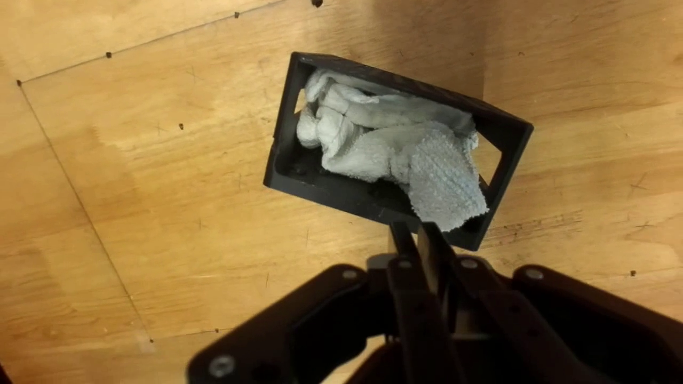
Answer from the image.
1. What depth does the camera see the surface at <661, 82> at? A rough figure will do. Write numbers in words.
Thirty-one centimetres
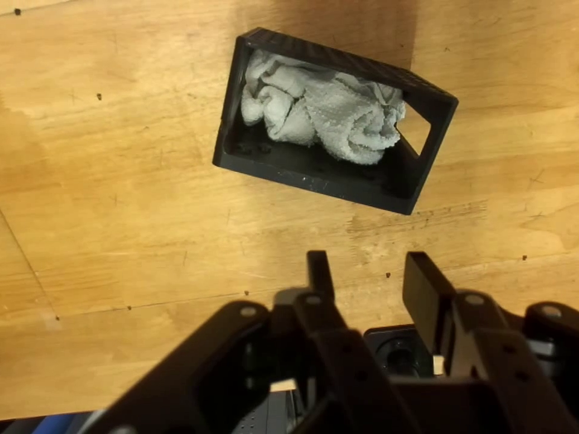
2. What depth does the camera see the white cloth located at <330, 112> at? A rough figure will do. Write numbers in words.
Thirty-one centimetres
